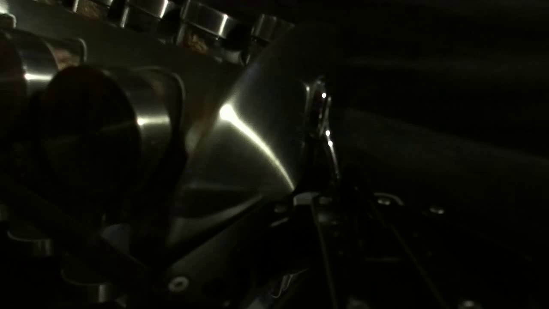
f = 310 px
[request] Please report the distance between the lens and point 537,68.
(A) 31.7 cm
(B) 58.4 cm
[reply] A
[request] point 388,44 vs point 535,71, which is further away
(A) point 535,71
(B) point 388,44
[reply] B
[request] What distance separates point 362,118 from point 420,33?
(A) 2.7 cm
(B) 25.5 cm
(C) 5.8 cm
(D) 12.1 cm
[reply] D
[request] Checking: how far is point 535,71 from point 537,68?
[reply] 0.3 cm
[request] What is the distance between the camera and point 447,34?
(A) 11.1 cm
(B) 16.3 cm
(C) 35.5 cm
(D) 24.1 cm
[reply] C
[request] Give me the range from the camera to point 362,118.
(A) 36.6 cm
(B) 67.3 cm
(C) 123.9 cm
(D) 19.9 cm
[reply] A
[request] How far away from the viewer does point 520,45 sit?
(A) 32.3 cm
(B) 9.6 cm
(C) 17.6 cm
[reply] A
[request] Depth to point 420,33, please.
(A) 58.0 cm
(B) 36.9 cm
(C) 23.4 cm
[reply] B
